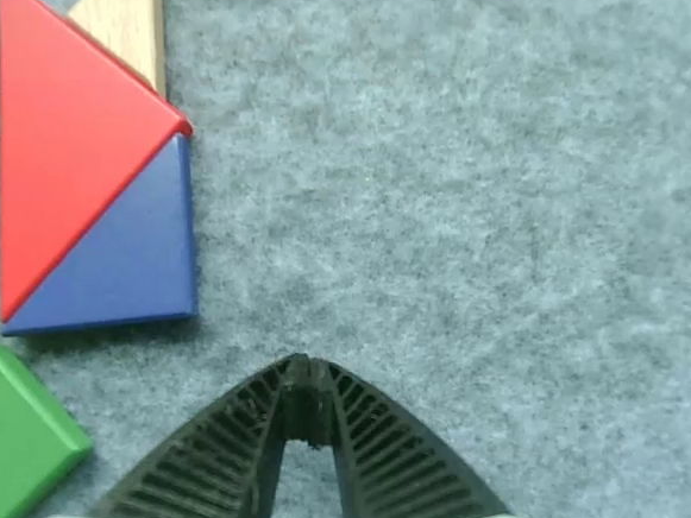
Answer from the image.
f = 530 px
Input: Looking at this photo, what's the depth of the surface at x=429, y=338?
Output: 13.4 cm
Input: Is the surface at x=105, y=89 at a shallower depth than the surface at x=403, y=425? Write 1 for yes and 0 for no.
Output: 0
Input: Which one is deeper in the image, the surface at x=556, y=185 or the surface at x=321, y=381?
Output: the surface at x=556, y=185
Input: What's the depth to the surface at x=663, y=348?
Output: 13.3 cm
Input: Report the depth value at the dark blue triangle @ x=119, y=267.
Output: 12.9 cm
